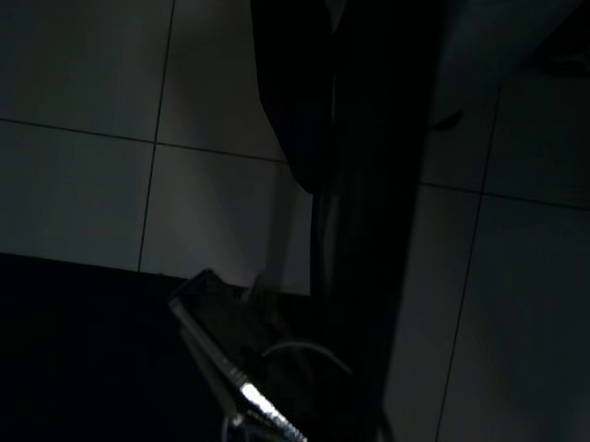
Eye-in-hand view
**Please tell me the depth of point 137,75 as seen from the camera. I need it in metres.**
Roughly 0.677 metres from the viewpoint.

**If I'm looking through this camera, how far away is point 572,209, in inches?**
Its depth is about 25.9 inches.

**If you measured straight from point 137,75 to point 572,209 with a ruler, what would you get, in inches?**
My estimate is 32.1 inches.

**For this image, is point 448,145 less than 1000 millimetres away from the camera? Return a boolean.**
true

